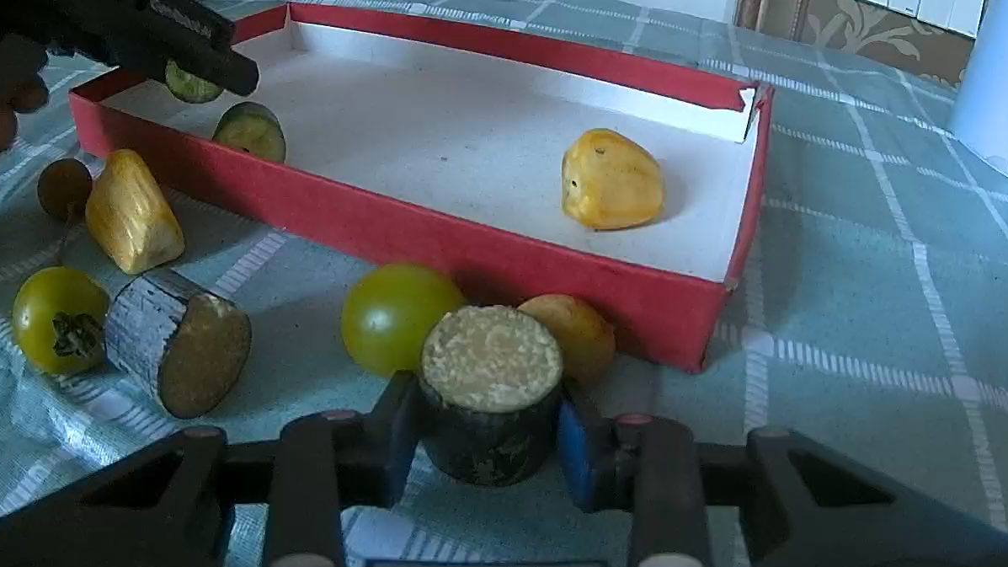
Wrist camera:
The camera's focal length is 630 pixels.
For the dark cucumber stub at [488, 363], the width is 3 cm.
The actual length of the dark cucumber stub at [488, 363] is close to 4 cm.
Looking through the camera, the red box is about 31 cm away.
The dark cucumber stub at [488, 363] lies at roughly 13 cm from the camera.
